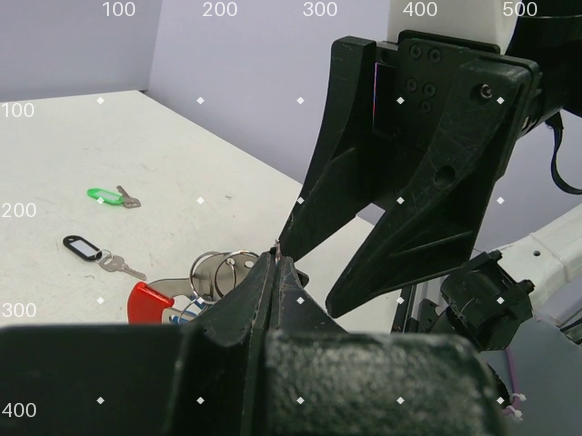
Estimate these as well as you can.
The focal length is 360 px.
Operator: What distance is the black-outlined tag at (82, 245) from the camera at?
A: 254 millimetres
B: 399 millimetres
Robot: B
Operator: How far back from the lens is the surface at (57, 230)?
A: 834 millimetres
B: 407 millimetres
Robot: B
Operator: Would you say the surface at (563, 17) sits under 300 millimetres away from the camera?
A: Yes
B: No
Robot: A
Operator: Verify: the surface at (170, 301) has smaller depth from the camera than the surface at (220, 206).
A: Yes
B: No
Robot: A
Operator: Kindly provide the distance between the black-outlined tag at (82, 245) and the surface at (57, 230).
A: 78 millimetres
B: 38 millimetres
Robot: B
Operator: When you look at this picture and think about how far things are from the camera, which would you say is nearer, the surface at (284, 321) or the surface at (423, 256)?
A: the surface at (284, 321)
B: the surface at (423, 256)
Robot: A
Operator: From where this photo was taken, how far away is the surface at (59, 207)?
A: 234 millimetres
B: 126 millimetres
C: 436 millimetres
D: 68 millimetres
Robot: C
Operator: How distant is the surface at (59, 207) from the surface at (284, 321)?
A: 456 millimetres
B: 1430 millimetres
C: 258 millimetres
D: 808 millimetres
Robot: A
